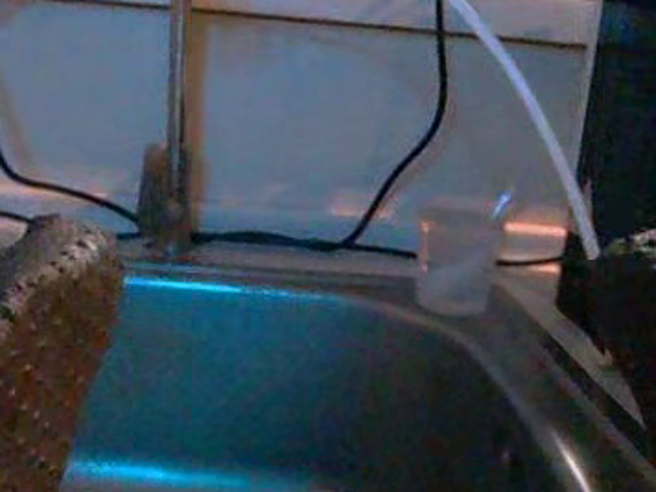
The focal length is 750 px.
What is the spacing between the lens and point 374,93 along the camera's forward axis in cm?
59.7

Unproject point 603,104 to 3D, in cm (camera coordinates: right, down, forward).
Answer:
(17.7, -9.2, 47.4)

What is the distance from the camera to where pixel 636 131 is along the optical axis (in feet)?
1.412

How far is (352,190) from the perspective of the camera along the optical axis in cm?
62.8

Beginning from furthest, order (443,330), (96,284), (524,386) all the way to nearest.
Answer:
1. (443,330)
2. (524,386)
3. (96,284)

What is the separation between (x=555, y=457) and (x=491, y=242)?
0.643ft

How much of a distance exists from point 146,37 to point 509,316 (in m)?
0.346

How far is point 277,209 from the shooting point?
2.069 feet

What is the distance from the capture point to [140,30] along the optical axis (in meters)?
0.565

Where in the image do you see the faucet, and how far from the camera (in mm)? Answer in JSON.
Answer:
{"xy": [181, 17], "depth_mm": 530}

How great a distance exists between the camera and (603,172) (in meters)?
0.468

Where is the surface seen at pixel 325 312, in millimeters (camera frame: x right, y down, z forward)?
(-2, 46, 539)

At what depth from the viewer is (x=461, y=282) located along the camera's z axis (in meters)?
0.521

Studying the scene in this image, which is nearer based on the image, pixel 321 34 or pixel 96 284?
pixel 96 284

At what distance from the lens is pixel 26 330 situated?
7.3 cm

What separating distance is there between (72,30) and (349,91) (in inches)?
8.81

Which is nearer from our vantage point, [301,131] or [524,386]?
[524,386]

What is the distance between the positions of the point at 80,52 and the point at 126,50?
3.6cm
